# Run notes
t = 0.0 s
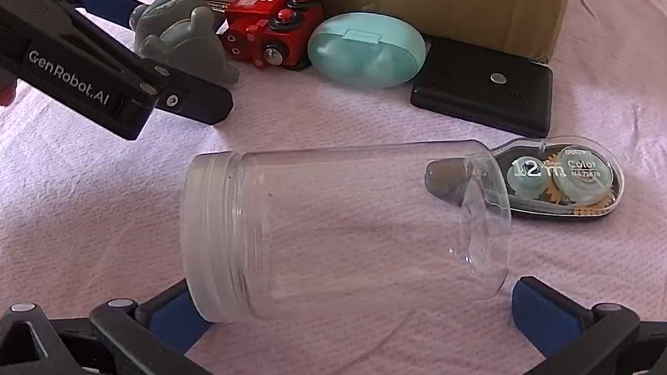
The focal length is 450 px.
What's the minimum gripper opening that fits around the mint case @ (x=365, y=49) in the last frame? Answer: ~5.8 centimeters.
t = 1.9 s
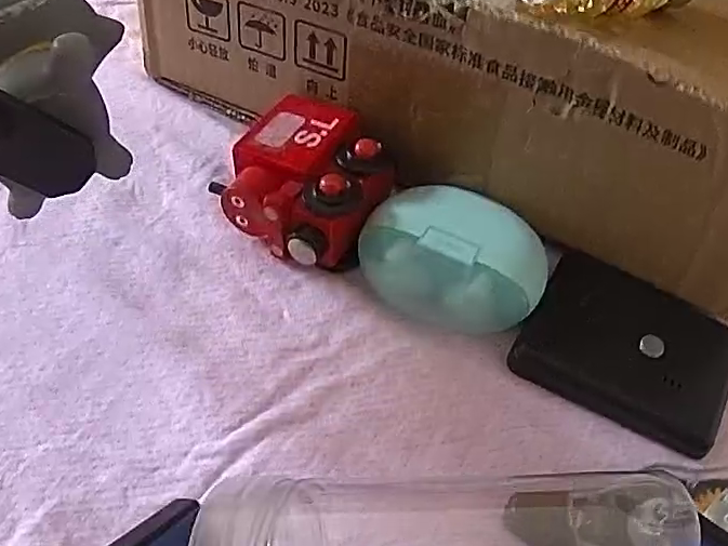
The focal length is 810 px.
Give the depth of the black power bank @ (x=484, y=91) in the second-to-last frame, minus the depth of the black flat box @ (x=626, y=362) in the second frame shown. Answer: -3.2 centimeters.
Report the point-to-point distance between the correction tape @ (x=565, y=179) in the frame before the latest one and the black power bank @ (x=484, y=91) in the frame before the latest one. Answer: ~6.0 centimeters.
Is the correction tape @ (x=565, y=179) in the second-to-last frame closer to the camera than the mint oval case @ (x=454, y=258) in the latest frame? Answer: Yes.
